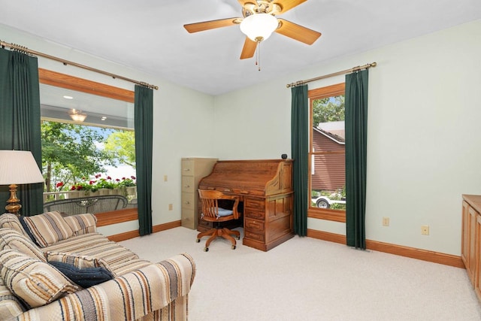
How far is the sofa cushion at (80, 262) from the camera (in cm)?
121.7
